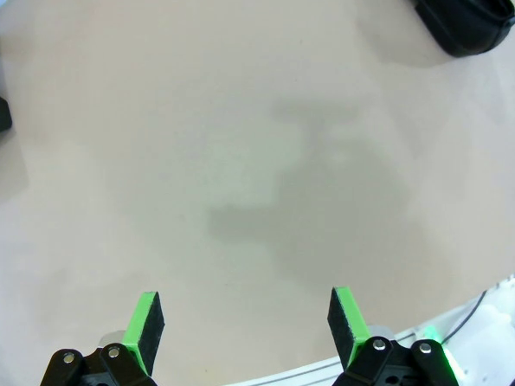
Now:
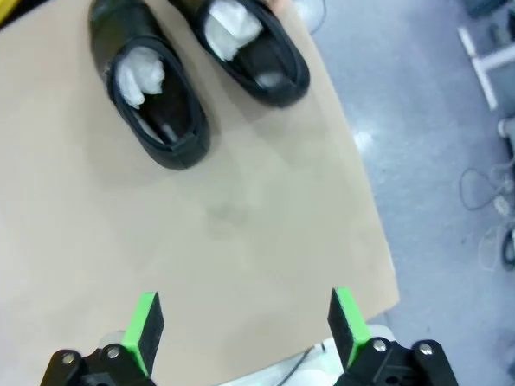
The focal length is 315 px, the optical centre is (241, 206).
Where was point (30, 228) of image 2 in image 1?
[272, 102]
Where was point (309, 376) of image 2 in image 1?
[490, 309]
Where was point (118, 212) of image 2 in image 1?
[397, 91]
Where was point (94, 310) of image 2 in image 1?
[353, 213]
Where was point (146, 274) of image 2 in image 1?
[422, 167]
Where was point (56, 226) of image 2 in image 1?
[315, 100]
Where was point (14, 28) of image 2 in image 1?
out of view
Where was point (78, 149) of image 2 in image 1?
[346, 15]
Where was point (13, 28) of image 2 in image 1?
out of view
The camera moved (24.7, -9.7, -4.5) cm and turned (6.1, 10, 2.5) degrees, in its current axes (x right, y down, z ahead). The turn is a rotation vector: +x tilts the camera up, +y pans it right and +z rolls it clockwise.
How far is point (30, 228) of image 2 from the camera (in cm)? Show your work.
Same point in image 1: (272, 102)
Lens distortion: too large to triangulate
Estimated depth ≈ 34.2 cm
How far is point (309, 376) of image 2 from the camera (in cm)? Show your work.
Same point in image 1: (490, 309)
Lens distortion: too large to triangulate
Estimated depth ≈ 50.1 cm
